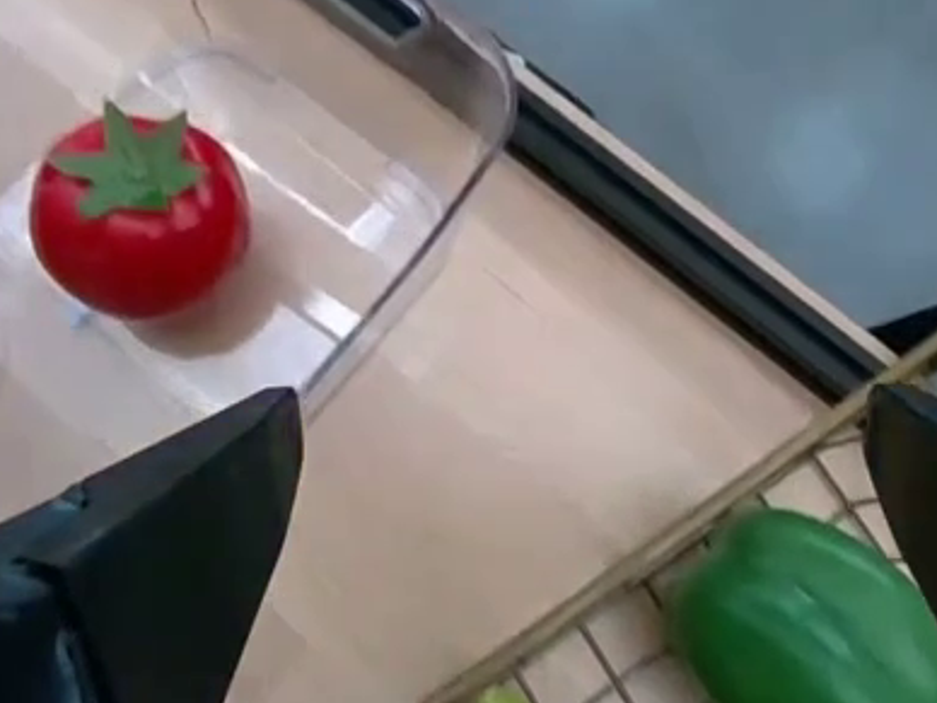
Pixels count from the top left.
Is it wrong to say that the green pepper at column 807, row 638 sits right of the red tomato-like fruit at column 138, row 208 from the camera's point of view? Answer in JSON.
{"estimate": "no"}
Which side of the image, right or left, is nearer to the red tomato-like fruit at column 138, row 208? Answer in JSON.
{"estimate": "left"}
